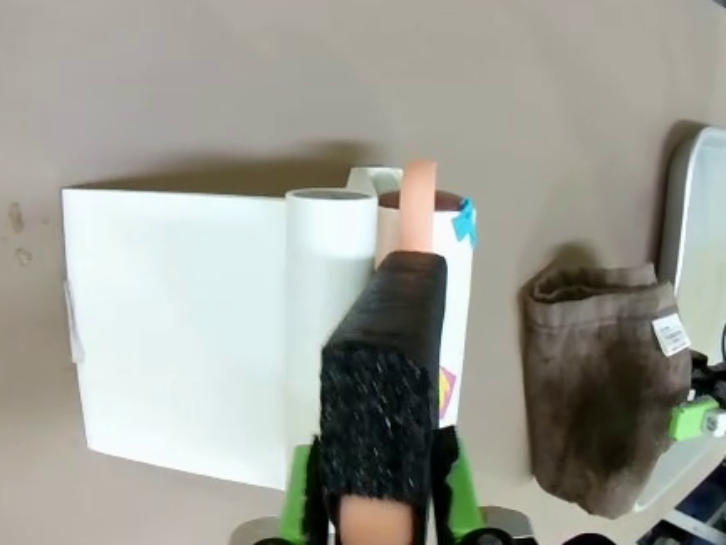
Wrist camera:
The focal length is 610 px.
- Euclidean distance point x=440, y=124 to point x=664, y=255 (mm): 270
- closest to lens, point x=440, y=124 or point x=4, y=361: point x=4, y=361
- point x=664, y=255 vs point x=170, y=369 depth delta (mm): 255
- point x=260, y=299 depth from viewpoint (mm): 187
- point x=168, y=289 vs point x=700, y=113 closest: point x=168, y=289
- point x=700, y=113 distance from point x=4, y=361 (mm): 548
